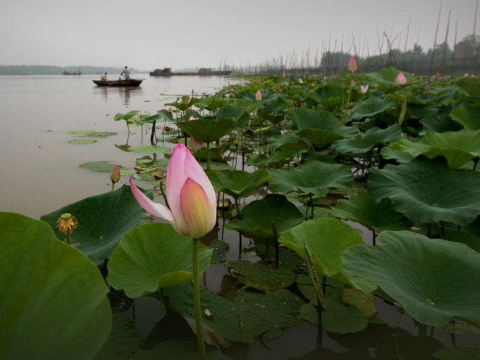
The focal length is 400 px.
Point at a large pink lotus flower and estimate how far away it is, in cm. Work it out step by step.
Position in the image: (184, 196)
Opposite edges: (173, 150), (196, 237)
Apparent size = √((196 - 173)² + (237 - 150)²) = 90 px
Physical size ≈ 13.6 cm
Distance = focal length · physical size / apparent size = 400 · 13.6 / 90 = 60.4 cm
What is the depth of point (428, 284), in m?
0.763
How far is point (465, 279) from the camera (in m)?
0.755
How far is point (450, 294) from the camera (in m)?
0.738
